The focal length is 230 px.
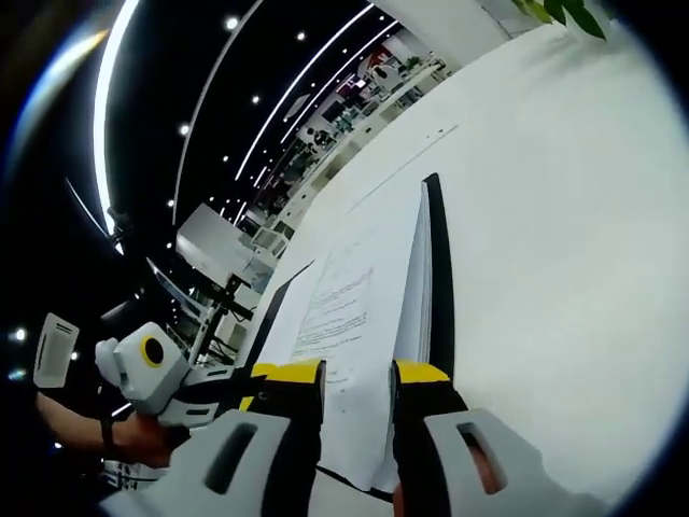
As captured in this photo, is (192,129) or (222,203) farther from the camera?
(222,203)

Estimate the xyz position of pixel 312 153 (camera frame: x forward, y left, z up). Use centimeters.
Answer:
(497.4, 98.1, 265.7)

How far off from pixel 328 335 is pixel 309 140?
232.37 inches

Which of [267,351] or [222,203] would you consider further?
[222,203]

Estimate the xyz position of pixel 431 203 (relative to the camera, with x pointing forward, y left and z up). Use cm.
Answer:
(23.0, -8.4, 6.5)

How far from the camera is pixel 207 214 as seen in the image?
4.181 meters

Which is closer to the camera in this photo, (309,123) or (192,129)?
(192,129)

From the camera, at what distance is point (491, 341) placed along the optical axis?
0.334 feet

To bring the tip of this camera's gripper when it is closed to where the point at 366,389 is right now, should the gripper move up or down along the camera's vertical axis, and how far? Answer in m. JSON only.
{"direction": "down", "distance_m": 0.021}

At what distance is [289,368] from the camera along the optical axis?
9.1 centimetres

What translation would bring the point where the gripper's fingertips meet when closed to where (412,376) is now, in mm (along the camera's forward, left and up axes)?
(-37, -22, 12)

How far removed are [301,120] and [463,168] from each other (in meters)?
6.119

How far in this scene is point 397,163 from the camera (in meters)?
0.408

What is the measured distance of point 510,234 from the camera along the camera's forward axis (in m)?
0.127

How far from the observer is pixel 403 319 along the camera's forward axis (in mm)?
152

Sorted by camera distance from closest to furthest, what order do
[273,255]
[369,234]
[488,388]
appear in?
[488,388]
[369,234]
[273,255]

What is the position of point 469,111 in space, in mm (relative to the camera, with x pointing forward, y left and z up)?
(289, -201, 262)

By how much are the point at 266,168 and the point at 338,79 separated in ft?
10.206

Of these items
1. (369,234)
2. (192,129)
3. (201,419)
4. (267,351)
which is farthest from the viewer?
(192,129)

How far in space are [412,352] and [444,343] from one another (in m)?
0.020

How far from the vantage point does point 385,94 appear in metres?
3.322

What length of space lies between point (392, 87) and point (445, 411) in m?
4.596

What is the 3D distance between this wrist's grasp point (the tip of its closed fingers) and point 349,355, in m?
0.051

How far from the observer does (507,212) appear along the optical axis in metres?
0.138

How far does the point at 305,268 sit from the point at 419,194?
0.304 metres

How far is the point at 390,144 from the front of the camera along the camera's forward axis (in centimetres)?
56.3

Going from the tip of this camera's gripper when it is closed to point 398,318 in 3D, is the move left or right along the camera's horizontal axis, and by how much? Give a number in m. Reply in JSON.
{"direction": "right", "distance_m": 0.028}
